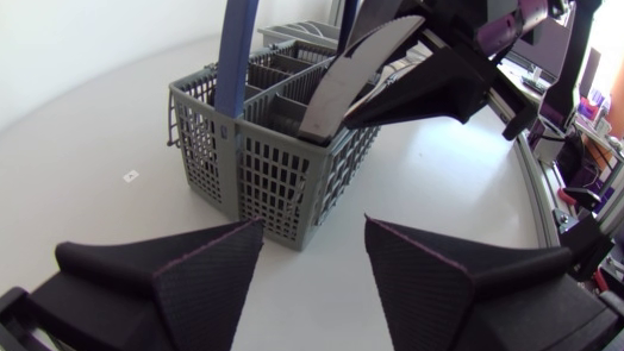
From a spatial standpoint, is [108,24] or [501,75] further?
[108,24]

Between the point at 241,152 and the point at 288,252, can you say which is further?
the point at 288,252

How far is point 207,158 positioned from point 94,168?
19.3 centimetres

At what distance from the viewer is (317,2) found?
1.197m

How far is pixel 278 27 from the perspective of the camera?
2.204 ft

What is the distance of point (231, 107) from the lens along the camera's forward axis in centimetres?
16.5

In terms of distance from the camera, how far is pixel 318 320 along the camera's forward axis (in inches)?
7.58

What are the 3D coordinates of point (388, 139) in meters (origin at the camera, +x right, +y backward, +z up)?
(0.120, -0.408, 0.055)

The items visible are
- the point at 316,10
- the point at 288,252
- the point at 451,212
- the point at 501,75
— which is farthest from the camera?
the point at 316,10

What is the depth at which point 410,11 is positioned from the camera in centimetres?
15.0

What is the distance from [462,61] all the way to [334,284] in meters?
0.195

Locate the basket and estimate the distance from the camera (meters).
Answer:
(254, 162), 0.191 meters

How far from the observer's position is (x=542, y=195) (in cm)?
31.0

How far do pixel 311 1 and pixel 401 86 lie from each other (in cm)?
128.9

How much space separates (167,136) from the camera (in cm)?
33.1

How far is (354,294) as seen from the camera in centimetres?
21.4

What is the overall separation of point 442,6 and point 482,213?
0.915ft

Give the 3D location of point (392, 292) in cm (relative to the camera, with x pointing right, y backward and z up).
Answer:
(2.6, -8.0, -3.8)
